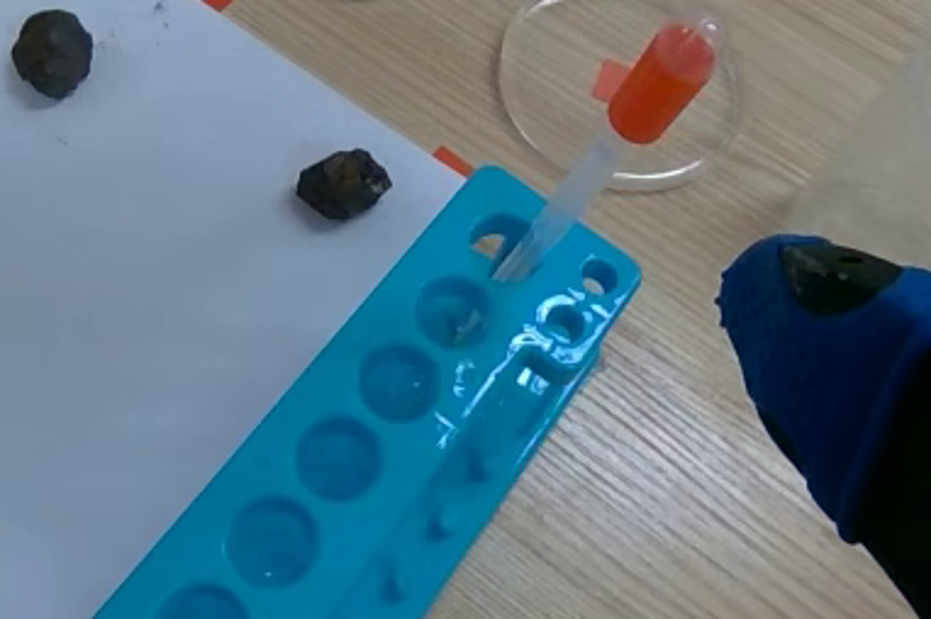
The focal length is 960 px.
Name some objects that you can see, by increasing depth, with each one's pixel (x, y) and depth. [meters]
plastic pipette: [676, 64]; 0.165 m
dark rock: [339, 186]; 0.302 m
dark rock: [52, 49]; 0.312 m
orange tape strip: [610, 76]; 0.358 m

